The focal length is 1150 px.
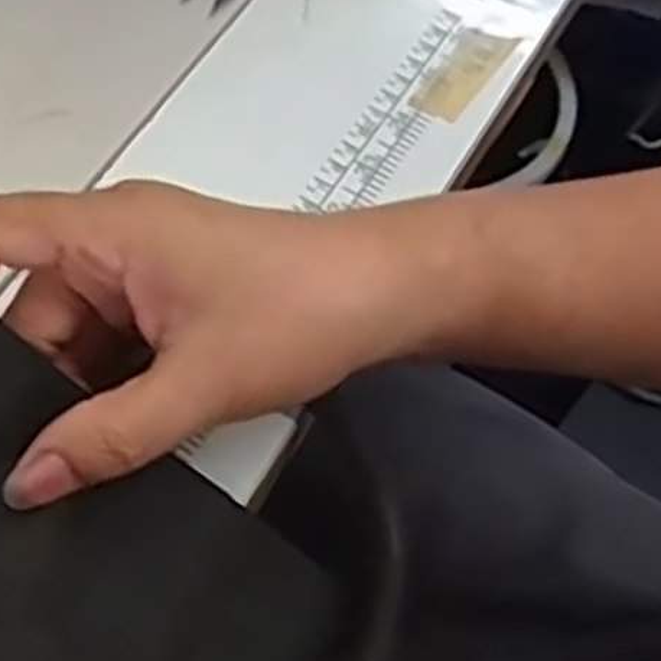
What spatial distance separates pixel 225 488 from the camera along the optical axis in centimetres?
35.3

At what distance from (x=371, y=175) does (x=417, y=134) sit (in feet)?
0.088

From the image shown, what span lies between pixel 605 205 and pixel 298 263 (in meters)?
0.108

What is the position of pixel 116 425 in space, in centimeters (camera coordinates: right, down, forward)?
(-5.7, 2.5, 30.5)

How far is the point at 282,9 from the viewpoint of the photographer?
44.6 cm

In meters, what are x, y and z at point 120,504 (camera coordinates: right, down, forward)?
(-0.061, 0.050, 0.333)

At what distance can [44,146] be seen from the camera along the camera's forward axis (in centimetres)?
40.7

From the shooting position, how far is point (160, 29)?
436mm

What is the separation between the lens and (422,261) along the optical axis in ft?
1.063

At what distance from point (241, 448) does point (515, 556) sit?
22.6 cm

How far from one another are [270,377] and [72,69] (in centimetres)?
17.1

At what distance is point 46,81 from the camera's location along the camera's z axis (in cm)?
41.4

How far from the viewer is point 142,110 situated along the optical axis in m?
0.421

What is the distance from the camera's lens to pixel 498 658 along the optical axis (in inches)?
19.58

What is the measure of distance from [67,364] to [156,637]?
8.1 cm

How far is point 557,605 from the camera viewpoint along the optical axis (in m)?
0.526

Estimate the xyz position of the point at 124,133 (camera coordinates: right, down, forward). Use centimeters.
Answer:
(-7.6, -7.3, 41.8)
